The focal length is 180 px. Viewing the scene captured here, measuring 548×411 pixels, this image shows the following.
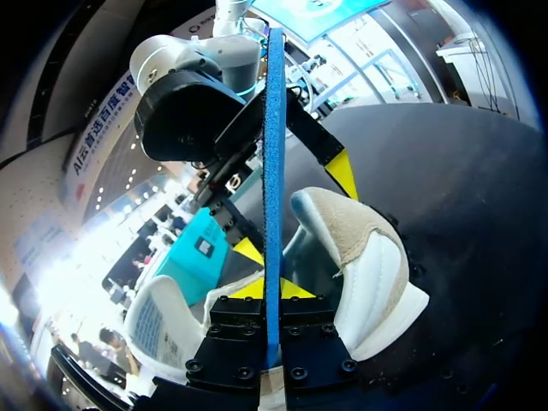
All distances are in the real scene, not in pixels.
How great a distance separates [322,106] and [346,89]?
1233 millimetres

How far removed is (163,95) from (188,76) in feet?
0.08

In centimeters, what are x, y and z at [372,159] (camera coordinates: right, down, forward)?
(17.6, -8.8, 27.9)

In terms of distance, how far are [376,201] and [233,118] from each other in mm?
197

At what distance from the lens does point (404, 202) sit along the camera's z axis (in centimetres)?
17.1

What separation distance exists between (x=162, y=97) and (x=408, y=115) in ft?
1.36

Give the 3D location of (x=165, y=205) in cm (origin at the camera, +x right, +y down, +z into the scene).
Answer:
(-337.3, -11.5, 500.9)

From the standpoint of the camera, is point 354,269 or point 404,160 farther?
point 404,160

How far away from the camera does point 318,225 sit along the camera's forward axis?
8.9 cm

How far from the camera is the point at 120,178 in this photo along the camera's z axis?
4.63 meters

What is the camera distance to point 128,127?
15.018 ft

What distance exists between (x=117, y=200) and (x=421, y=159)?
6764 mm

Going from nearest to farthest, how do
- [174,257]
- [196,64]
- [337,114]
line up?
[196,64] < [174,257] < [337,114]

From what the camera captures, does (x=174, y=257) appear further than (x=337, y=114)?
No

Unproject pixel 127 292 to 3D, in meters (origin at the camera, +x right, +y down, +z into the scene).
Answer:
(-3.890, 2.214, 3.284)

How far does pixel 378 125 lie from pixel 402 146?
0.15 meters

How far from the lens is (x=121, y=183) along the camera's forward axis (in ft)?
15.10

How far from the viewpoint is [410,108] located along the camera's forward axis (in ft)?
0.87

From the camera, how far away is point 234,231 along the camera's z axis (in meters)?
0.16

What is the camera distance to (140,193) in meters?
4.85

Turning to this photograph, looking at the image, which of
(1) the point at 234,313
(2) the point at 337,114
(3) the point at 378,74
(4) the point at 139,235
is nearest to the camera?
(1) the point at 234,313

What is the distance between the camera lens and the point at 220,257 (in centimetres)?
49.0

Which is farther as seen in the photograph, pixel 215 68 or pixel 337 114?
pixel 337 114
